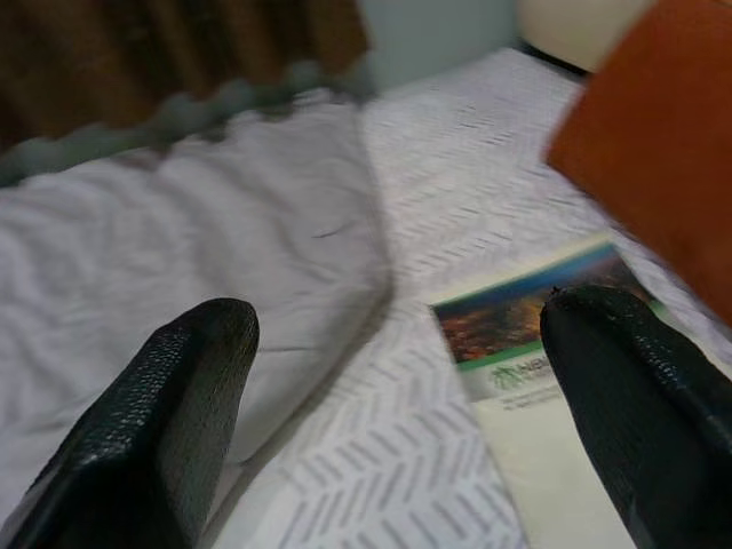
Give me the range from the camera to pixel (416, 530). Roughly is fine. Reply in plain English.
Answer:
Pixel (416, 530) sits about 0.34 meters away.
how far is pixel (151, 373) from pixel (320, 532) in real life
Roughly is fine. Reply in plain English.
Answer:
Roughly 0.34 meters.
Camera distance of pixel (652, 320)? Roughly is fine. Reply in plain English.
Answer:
0.08 meters from the camera.
